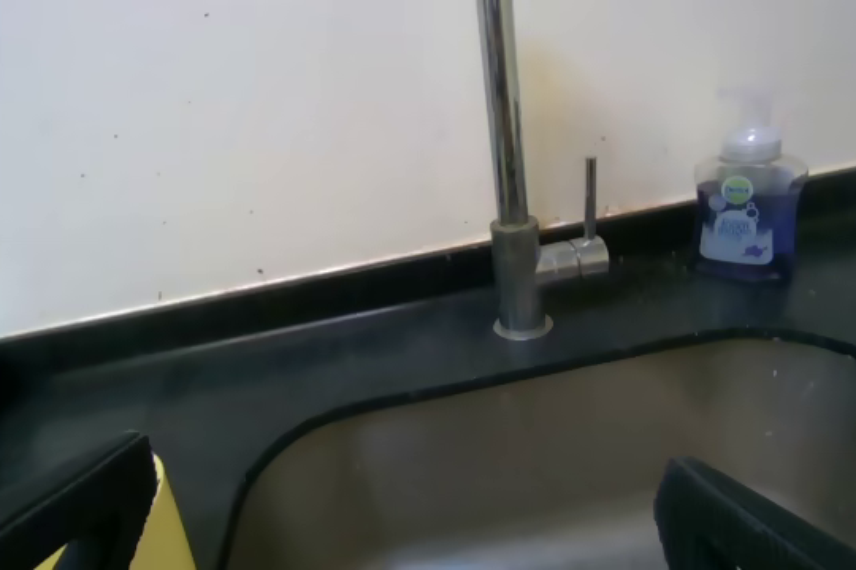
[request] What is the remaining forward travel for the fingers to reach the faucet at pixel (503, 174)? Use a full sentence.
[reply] The approach depth from the fingertips to the faucet at pixel (503, 174) is about 30.2 centimeters.
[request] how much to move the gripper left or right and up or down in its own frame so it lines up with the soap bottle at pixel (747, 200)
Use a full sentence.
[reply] To center the soap bottle at pixel (747, 200) on the tool axis, the gripper moves 27.1 centimeters to the right and 5.8 centimeters down.
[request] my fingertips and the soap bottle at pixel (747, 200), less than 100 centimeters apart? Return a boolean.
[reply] True
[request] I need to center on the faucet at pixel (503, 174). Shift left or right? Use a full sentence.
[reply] Relative to my fingers, the faucet at pixel (503, 174) is on my right.
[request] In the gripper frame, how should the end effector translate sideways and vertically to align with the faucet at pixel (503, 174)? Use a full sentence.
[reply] Aligning the claw with the faucet at pixel (503, 174) in the tool frame takes 6.5 centimeters to the right and 2.8 centimeters down.
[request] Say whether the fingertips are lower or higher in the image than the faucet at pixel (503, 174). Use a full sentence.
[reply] In the image, the fingertips appear lower than the faucet at pixel (503, 174).
